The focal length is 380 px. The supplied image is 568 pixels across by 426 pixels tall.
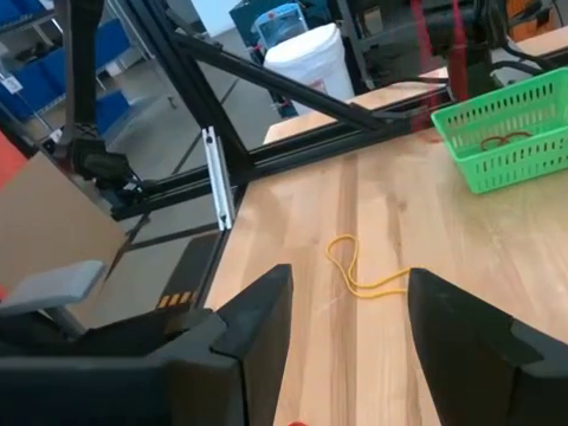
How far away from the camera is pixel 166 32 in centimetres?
49.5

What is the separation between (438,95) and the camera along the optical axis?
53.1 centimetres

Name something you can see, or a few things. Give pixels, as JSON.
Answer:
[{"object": "single yellow band", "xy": [352, 278]}, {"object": "basket", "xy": [511, 137]}]

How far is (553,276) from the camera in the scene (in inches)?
11.18

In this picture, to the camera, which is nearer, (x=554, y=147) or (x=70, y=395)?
(x=70, y=395)

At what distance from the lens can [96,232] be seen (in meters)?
2.512

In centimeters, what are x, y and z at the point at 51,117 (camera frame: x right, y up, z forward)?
(-190.6, 78.5, 331.4)

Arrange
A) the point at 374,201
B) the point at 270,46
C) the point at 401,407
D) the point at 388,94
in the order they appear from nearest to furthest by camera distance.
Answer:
the point at 401,407 → the point at 374,201 → the point at 388,94 → the point at 270,46

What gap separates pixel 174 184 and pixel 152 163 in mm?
2738

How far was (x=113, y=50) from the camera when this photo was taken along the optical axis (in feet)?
12.541

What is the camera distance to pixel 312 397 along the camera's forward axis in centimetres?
30.3

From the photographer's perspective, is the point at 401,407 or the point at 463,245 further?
the point at 463,245

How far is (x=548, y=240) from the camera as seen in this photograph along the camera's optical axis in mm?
308

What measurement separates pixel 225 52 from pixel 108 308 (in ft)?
6.238

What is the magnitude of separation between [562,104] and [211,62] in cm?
42.4

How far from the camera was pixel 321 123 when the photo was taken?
655mm

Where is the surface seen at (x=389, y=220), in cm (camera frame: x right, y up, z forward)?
(11.7, -0.8, 41.5)

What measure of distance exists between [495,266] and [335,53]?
6.551 ft
